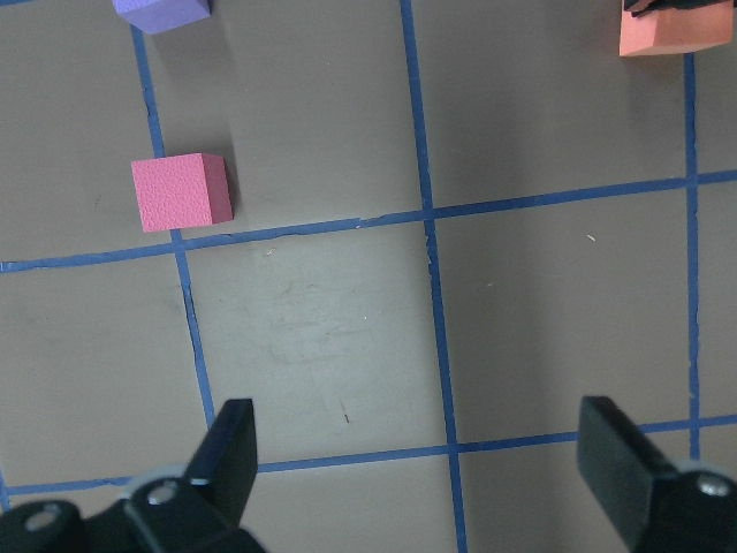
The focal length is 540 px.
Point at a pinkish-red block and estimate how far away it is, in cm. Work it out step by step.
Position in the image: (180, 189)
Edge pixels: (138, 197), (227, 186)
Apparent size = √((227 − 138)² + (197 − 186)²) = 90 px
Actual size ≈ 7.6 cm
Depth = focal length × actual size / apparent size = 540 × 7.6 / 90 = 45.6 cm
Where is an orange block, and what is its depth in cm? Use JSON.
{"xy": [663, 31], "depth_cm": 41.0}
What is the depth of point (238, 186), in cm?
50.2
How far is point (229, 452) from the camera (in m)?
0.121
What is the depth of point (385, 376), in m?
0.533
